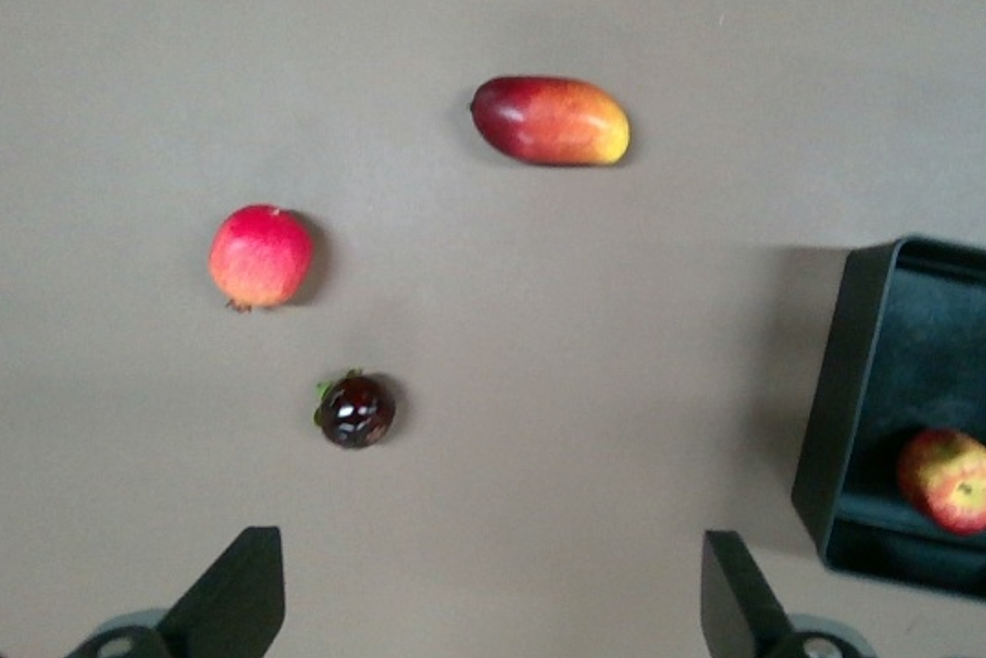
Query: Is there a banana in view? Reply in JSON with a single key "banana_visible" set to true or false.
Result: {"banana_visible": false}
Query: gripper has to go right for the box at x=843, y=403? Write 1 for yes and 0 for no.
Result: 1
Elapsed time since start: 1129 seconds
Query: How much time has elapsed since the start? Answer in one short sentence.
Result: 1129 seconds have elapsed since the start.
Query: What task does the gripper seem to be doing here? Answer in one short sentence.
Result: It seems to be picking up fruit and putting it in a dark container.
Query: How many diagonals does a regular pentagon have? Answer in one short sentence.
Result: A regular pentagon has five diagonals.
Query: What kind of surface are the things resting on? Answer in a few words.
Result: A plain grey surface
